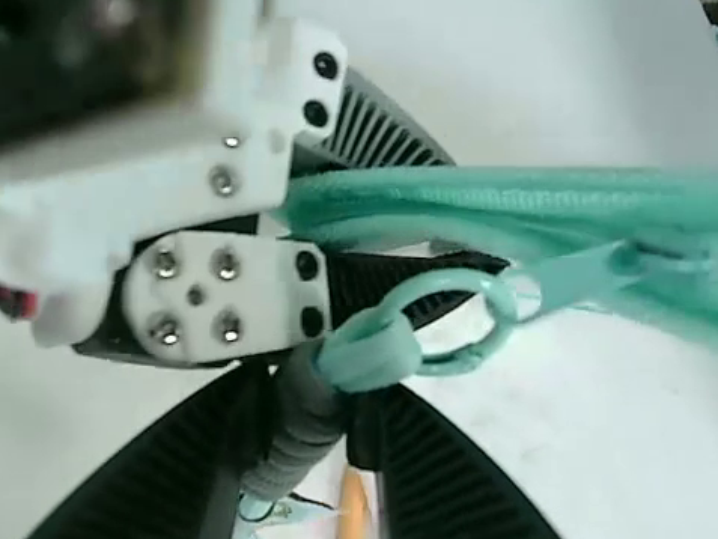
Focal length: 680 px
Where along the depth axis is pixel (143, 526), counting from the camera? A rough figure will do. Around 9 cm.
Where along the depth axis is pixel (578, 5), counting from the camera? A rough figure will do. Around 40 cm.
Where along the depth axis is pixel (232, 475), counting from the camera? A rough figure will do. Around 10 cm.
Where along the depth axis is pixel (170, 429), counting from the camera? A rough figure will do. Around 11 cm.
Where along the depth axis is pixel (708, 509), counting from the camera? A rough figure will do. Around 35 cm.
Where along the depth axis is pixel (589, 375), counting from the camera? A rough figure will do. Around 34 cm.
